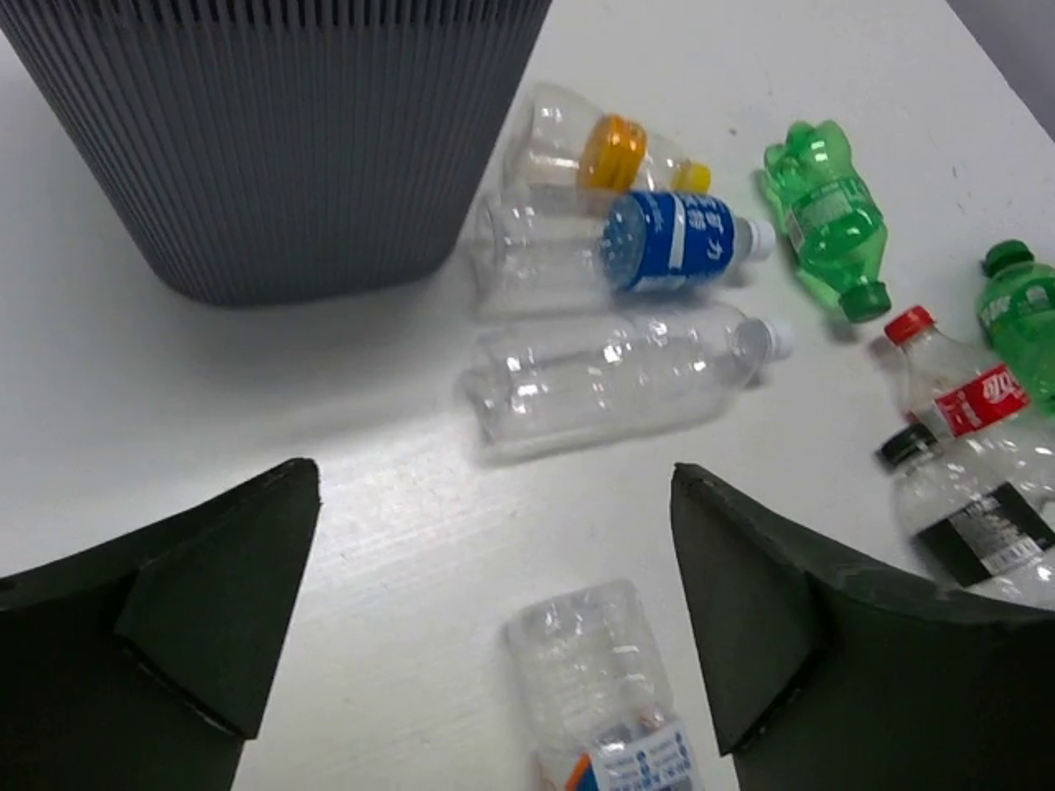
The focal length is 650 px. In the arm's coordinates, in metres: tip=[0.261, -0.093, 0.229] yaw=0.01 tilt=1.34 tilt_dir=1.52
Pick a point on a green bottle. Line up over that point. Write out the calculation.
Green bottle: pixel (829, 218)
Where the gripper would land: (402, 606)
Gap right in the picture ≈ 0.277 m
Gap up in the picture ≈ 0.271 m
Picture right, in the arm's axes = (cos(yaw), sin(yaw)) = (cos(0.01), sin(0.01)) = (1.000, 0.010)
Picture up, in the arm's axes = (-sin(yaw), cos(yaw)) = (-0.010, 1.000)
Move = gap right × picture right + gap up × picture up = 0.277 × (1.000, 0.010) + 0.271 × (-0.010, 1.000) = (0.274, 0.274) m
Target = tip + move = (0.261, -0.093) + (0.274, 0.274) = (0.535, 0.181) m
Distance to move = √(0.274² + 0.274²) = 0.387 m
Lined up before the move (within 0.02 m)? 0.387 ≥ 0.02, so no
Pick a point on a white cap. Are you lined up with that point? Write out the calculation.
White cap: pixel (764, 234)
Where the gripper would land: (402, 606)
Gap right in the picture ≈ 0.224 m
Gap up in the picture ≈ 0.251 m
Picture right, in the arm's axes = (cos(yaw), sin(yaw)) = (cos(0.01), sin(0.01)) = (1.000, 0.010)
Picture up, in the arm's axes = (-sin(yaw), cos(yaw)) = (-0.010, 1.000)
Move = gap right × picture right + gap up × picture up = 0.224 × (1.000, 0.010) + 0.251 × (-0.010, 1.000) = (0.221, 0.253) m
Target = tip + move = (0.261, -0.093) + (0.221, 0.253) = (0.482, 0.160) m
Distance to move = √(0.221² + 0.253²) = 0.336 m
Lined up (within 0.02 m)? 0.336 ≥ 0.02, so no
